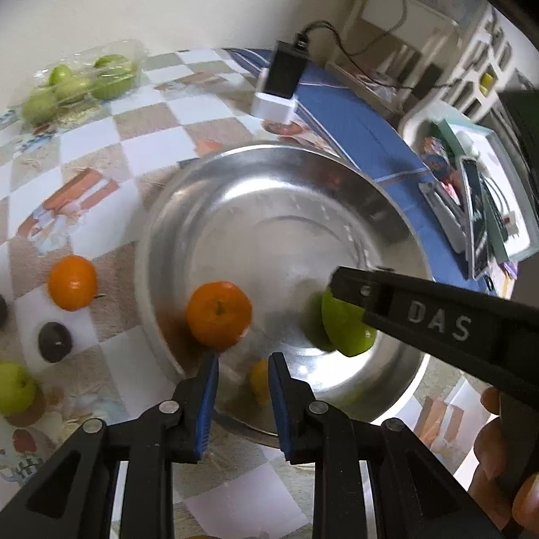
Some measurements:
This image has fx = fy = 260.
Leave the leftmost of the two items and take the other. Which one gets taken, the orange @ (218, 311) or the dark round fruit @ (54, 341)?
Answer:
The orange.
Suppose something hits the dark round fruit @ (54, 341) on the side opposite the orange @ (218, 311). Does the dark round fruit @ (54, 341) move right or left in the image?
Answer:
Right.
